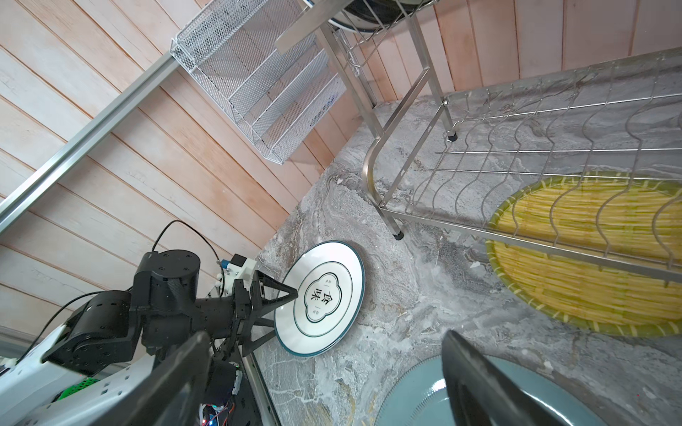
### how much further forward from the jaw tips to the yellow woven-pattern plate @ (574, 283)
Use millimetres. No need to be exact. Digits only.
122

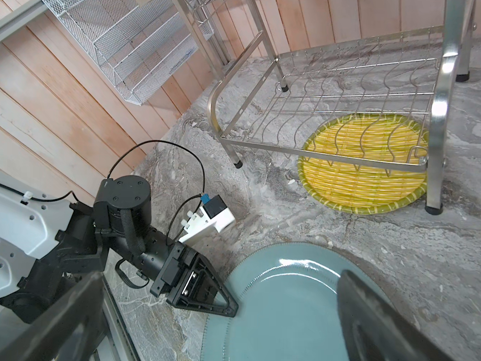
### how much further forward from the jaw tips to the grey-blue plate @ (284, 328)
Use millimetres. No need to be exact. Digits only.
99

